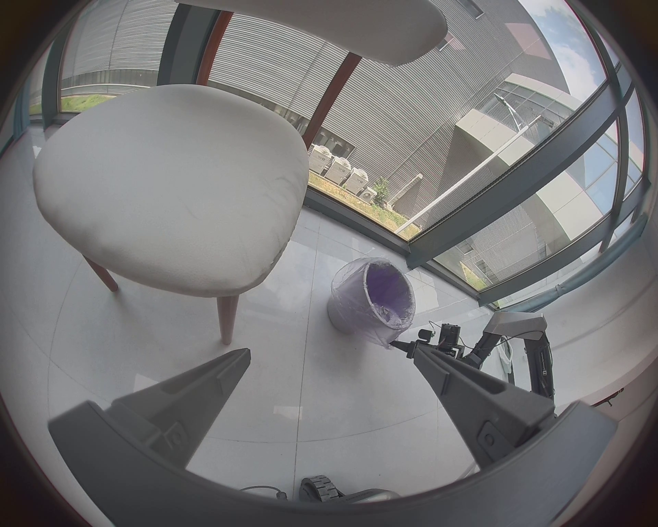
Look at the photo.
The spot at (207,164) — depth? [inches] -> 5.1
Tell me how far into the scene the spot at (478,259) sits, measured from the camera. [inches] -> 47.9
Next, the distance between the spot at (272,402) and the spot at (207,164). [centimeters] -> 54.5
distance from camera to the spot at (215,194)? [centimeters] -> 12.2
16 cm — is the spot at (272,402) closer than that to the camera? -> Nope
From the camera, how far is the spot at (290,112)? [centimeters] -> 54.5
